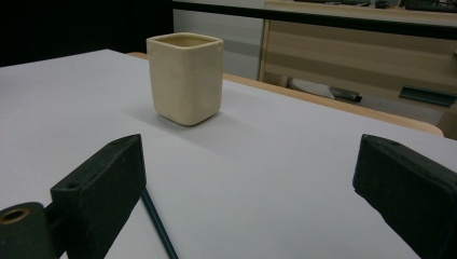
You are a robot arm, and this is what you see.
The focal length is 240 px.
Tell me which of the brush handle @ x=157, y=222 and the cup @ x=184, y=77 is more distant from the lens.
The cup.

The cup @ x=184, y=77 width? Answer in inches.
3.8 in.

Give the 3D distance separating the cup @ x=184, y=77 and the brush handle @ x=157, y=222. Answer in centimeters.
16.4 cm.

